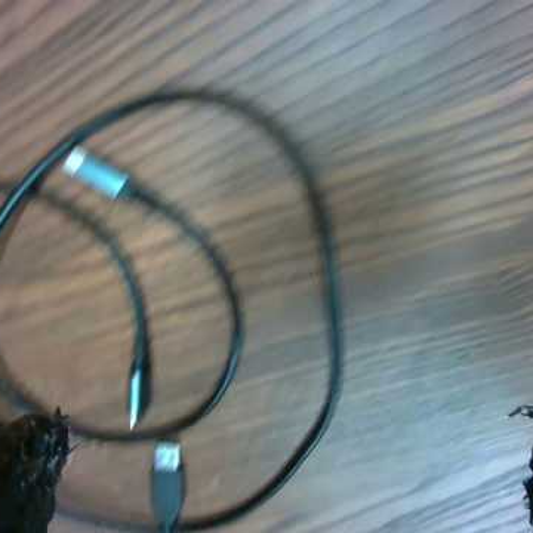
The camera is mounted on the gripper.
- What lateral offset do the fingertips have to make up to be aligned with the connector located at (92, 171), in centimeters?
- 9.4 centimeters to the left or so.
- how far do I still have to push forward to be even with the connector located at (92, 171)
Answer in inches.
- Approx. 5.4 inches.
